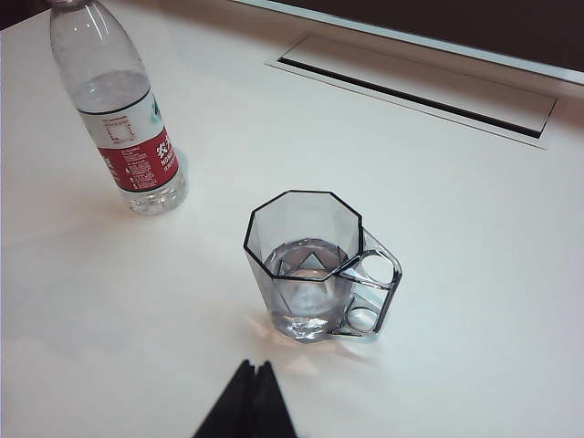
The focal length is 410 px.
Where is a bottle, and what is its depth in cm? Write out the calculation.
Pixel: (119, 110)
Endpoints: (80, 116), (151, 88)
Span in pixels = √((151 − 80)² + (116 − 88)²) = 76 px
Actual span ≈ 5.9 cm
Distance from the camera = focal length × actual span / span in pixels = 410 × 5.9 / 76 = 31.8 cm
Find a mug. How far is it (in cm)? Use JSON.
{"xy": [309, 265], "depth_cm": 34.3}
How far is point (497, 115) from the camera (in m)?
0.518
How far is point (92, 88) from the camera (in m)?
0.314
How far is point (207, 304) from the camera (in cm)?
35.6
